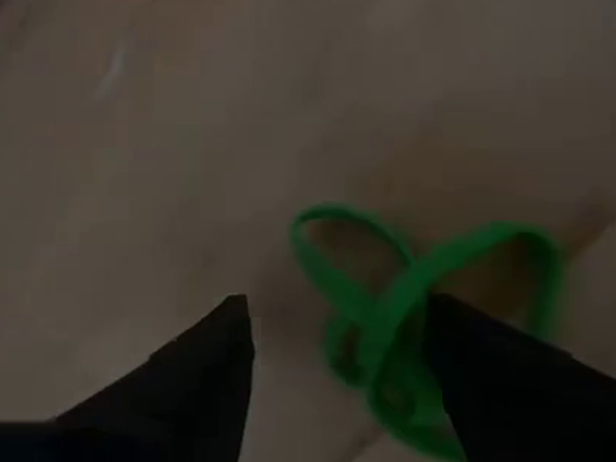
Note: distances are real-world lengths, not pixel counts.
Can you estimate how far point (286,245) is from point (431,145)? roughly 0.035 m
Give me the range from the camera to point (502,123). roughly 0.092 m
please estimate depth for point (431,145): roughly 0.095 m
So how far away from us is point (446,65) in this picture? roughly 0.092 m
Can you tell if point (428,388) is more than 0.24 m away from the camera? no
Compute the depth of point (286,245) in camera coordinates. roughly 0.103 m
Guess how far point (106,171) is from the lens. roughly 0.106 m
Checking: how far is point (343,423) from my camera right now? roughly 0.108 m
